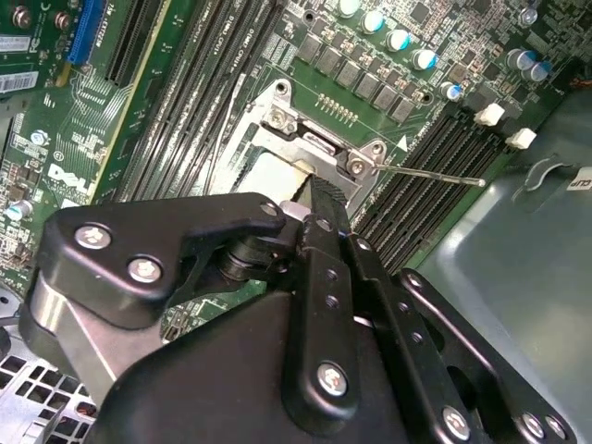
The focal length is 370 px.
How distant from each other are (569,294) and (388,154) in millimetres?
98

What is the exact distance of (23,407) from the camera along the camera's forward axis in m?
0.241

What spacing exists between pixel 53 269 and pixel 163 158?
129 millimetres

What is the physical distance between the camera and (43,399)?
251mm

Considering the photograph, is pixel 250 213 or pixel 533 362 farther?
pixel 533 362

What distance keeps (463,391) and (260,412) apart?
0.067 metres

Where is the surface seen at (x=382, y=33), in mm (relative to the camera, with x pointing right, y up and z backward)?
(40, 84, -164)

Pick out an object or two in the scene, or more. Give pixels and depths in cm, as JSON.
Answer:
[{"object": "cpu", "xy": [270, 172], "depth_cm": 18.5}]

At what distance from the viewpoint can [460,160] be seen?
186 mm

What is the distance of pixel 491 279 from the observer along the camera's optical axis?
0.171 metres

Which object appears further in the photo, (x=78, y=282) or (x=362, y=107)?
(x=362, y=107)

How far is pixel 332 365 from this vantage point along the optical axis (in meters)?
0.068

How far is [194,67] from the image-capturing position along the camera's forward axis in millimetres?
169

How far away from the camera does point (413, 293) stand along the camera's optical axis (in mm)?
116

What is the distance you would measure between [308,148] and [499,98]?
0.096 meters

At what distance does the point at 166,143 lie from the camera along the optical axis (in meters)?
0.184

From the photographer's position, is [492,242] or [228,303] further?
[228,303]

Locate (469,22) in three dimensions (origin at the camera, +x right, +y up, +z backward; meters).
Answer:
(0.078, 0.088, -0.162)
